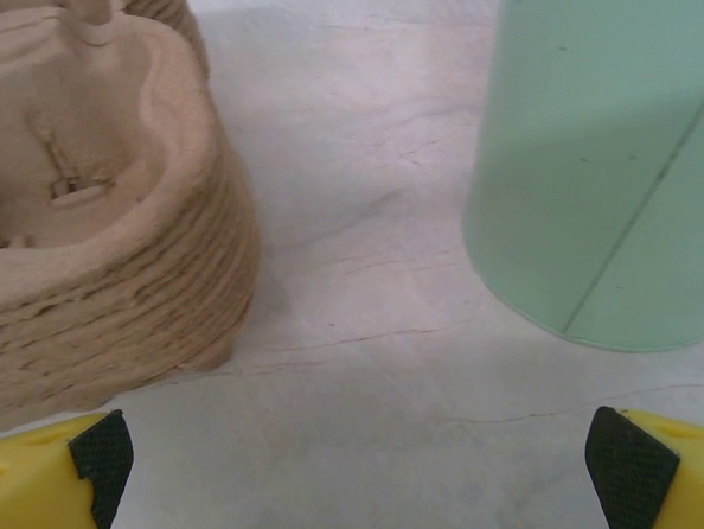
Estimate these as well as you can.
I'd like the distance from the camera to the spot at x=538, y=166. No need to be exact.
12 cm
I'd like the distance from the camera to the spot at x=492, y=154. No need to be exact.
15 cm
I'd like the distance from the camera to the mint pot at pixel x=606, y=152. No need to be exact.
10 cm
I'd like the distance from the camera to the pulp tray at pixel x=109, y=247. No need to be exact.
9 cm
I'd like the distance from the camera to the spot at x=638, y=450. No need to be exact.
8 cm
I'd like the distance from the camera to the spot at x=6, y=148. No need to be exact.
14 cm
